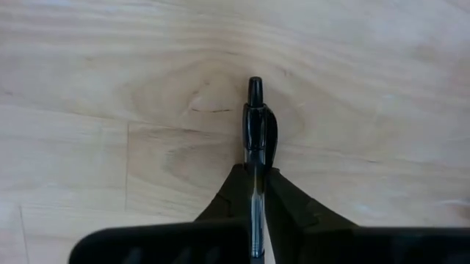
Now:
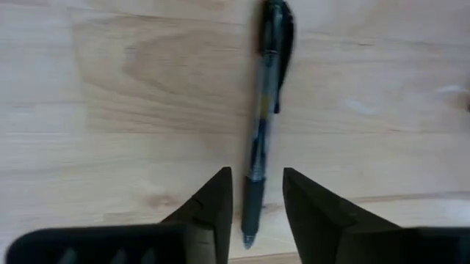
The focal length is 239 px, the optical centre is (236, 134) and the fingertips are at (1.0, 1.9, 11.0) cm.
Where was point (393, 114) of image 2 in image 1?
[397, 219]
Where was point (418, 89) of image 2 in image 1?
[421, 200]
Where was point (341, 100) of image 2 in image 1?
[350, 203]
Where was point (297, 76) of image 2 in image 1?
[310, 182]
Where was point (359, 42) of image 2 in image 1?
[368, 160]
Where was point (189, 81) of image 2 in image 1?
[215, 179]
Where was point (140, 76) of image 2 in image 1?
[175, 173]
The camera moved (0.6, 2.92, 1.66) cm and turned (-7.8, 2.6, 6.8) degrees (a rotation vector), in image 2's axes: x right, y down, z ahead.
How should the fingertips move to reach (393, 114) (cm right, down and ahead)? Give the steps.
Same point in image 1: (397, 219)
Lens distortion: small
Without the rotation = (397, 219) rotated by (7.8, -2.6, -6.8) degrees = (383, 164)
Parallax in y = 164 - 114 = 50 px
Pixels from centre = 164 - 134 = 30 px
Depth = (focal length * move down - pixels from centre * move ahead) / parallax = (239 * 2.92 - 30 * 1.66) / 50 = (697.88 - 49.8) / 50 = 648.08 / 50 = 13.0 cm
Right of the camera ~ 8.7 cm
Down from the camera ~ -1.1 cm
Offset = (right, down, depth) - fingertips = (8.7, -1.1, 13.0) - (1.0, 1.9, 11.0) = (7.7, -3.0, 2.0) cm
Would the fingertips close on that exact spot? no
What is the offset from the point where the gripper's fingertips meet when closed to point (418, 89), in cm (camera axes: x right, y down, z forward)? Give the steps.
Same point in image 1: (421, 200)
Lens distortion: small
Without the rotation = (421, 200) rotated by (7.8, -2.6, -6.8) degrees = (405, 144)
Parallax in y = 144 - 89 = 55 px
Pixels from centre = 144 - 134 = 10 px
Depth = (focal length * move down - pixels from centre * move ahead) / parallax = (239 * 2.92 - 10 * 1.66) / 55 = (697.88 - 16.6) / 55 = 681.28 / 55 = 12.4 cm
Right of the camera ~ 9.6 cm
Down from the camera ~ -2.4 cm
Offset = (right, down, depth) - fingertips = (9.6, -2.4, 12.4) - (1.0, 1.9, 11.0) = (8.6, -4.3, 1.4) cm
Would the fingertips close on that exact spot? no
